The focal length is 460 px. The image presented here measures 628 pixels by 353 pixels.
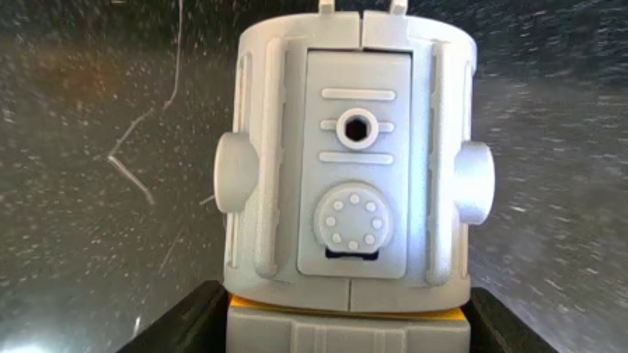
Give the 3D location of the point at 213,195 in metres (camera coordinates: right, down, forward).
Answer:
(-0.036, 0.007, 0.165)

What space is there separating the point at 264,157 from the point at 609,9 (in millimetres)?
161

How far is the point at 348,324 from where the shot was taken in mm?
73

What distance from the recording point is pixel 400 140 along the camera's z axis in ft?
0.243

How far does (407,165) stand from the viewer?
7.4 centimetres

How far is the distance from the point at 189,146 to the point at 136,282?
5.2cm

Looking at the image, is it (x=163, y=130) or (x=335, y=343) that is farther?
(x=163, y=130)

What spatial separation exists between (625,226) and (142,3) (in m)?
0.196

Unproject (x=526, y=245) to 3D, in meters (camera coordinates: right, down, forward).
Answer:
(0.075, 0.025, 0.159)

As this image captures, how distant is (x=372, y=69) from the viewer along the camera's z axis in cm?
7.6

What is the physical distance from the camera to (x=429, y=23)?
0.077 metres

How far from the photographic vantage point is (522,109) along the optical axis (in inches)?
6.46

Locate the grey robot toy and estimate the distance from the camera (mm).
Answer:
(355, 167), 74 mm

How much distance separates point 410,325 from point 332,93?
0.131 feet

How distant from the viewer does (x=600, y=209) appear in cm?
16.0

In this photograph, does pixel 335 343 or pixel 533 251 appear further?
pixel 533 251

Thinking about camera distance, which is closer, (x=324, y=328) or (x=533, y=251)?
(x=324, y=328)

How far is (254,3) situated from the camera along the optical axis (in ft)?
0.563
